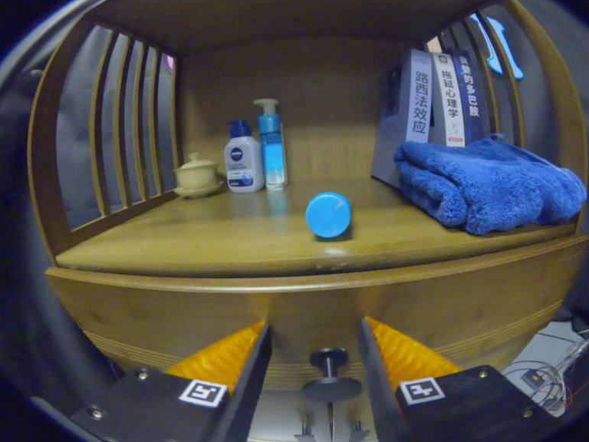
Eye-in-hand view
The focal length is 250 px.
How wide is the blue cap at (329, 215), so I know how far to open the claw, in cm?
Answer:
Width-wise, the blue cap at (329, 215) comes in at 3.1cm.
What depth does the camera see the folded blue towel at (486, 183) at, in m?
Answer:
The camera sees the folded blue towel at (486, 183) at a depth of 0.147m.
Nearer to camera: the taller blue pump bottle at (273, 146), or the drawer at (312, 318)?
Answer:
Of the two, the taller blue pump bottle at (273, 146) and the drawer at (312, 318), the one nearest the camera is the drawer.
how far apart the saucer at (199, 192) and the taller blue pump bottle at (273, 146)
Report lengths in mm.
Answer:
The Euclidean distance from the saucer at (199, 192) to the taller blue pump bottle at (273, 146) measures 152mm.
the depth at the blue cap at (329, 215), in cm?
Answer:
The blue cap at (329, 215) lies at roughly 17.0cm from the camera.
